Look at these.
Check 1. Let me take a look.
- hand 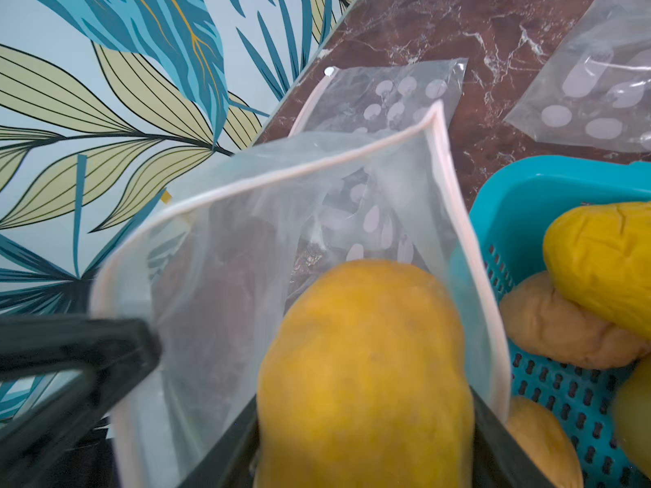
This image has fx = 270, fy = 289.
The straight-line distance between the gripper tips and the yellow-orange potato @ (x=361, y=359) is 1.3 in.
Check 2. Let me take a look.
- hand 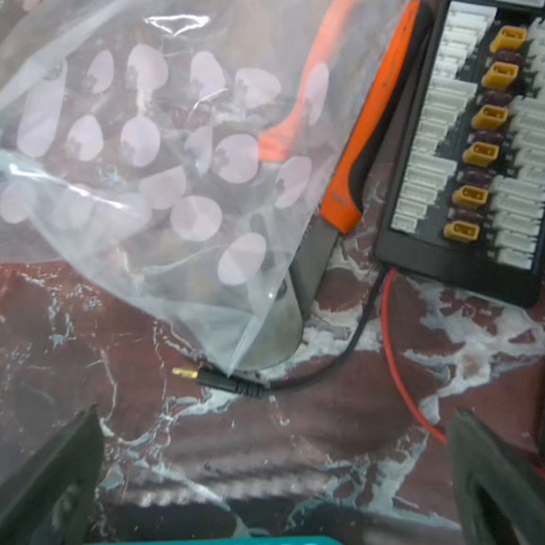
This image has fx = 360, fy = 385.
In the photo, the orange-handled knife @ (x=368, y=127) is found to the right of the gripper.
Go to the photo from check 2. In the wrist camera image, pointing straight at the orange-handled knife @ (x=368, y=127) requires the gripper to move up.
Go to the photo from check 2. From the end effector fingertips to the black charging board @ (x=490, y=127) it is 5.8 in.
